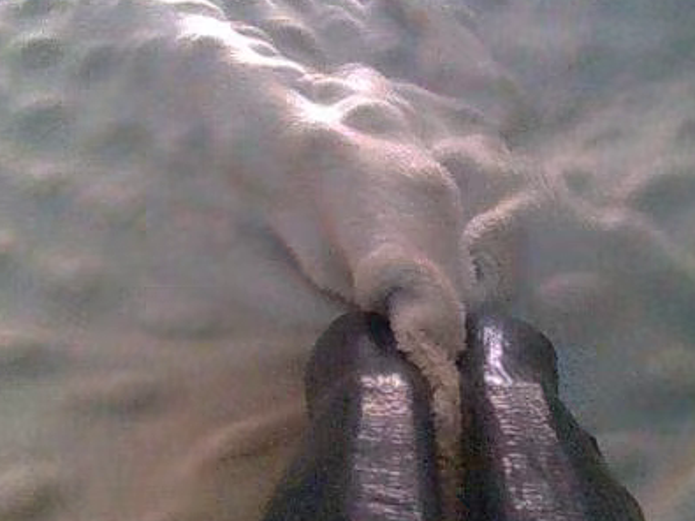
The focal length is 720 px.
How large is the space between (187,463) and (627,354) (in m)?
0.06

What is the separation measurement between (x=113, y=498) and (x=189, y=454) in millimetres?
11

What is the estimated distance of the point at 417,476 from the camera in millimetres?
63

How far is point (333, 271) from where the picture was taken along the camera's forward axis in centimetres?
10.4

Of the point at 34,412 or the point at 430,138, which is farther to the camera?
the point at 430,138

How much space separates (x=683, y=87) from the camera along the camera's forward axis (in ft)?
0.44

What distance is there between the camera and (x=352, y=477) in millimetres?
61

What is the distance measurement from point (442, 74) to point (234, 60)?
1.91 inches

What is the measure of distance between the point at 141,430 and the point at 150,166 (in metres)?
0.05

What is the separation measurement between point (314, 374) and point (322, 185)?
0.03m

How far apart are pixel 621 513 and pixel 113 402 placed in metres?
0.07

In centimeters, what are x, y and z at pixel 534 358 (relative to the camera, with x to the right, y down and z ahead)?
(2.1, 1.1, 7.9)

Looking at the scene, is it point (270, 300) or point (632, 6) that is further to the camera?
point (632, 6)

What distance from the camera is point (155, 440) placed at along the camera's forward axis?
0.10 meters

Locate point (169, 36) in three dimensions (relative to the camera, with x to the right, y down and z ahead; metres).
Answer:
(-0.036, -0.045, 0.150)

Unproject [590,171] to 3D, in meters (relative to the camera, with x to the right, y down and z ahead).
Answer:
(0.042, -0.015, 0.125)

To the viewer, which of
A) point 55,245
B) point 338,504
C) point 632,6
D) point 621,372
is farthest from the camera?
point 632,6

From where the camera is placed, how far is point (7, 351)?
109 millimetres

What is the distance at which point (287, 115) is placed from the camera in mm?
120

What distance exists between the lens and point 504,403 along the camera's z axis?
0.07 metres

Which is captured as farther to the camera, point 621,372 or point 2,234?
point 2,234

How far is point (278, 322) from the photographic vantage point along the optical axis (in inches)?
4.25

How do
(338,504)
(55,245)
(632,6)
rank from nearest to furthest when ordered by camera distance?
(338,504) < (55,245) < (632,6)
